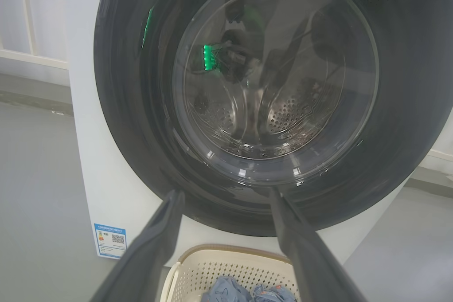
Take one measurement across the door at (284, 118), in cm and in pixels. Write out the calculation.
Actual size ≈ 46.1 cm
Edge pixels: (104, 118), (447, 118)
Apparent size = 447 − 104 = 343 px
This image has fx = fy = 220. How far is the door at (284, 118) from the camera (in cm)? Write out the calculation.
Distance from the camera = focal length × actual size ÷ apparent size = 220 × 46.1 ÷ 343 = 29.6 cm
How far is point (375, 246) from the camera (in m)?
0.76
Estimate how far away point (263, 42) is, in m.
0.30
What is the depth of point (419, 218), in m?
0.95
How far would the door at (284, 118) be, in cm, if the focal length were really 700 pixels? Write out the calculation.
Distance from the camera = focal length × actual size ÷ apparent size = 700 × 46.1 ÷ 343 = 94.1 cm
